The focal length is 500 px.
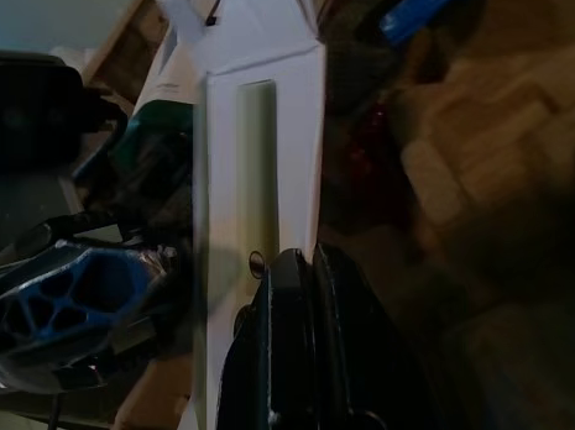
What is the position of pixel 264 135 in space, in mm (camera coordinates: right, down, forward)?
(-6, -19, 121)

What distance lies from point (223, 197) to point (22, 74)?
93mm

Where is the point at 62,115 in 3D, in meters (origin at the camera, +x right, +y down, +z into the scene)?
(-0.084, -0.037, 0.180)

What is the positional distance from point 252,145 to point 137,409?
4.50 inches

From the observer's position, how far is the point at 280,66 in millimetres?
120

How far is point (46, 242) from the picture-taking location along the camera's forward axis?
13.1 cm

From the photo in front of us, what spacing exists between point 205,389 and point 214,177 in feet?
0.178

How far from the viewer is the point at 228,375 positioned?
7.6 cm

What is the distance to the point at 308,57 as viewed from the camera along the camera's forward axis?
110mm

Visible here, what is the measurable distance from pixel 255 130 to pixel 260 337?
0.201 feet

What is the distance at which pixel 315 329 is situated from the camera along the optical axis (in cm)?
8.2

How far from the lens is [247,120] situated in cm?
12.7

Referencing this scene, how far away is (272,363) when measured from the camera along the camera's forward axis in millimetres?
73

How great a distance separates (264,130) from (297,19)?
27mm

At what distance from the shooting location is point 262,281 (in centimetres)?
9.2

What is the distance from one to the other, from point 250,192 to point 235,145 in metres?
0.015

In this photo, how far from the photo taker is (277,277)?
91 mm

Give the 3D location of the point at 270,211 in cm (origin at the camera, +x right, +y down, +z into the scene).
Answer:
(-0.4, -0.1, 11.9)
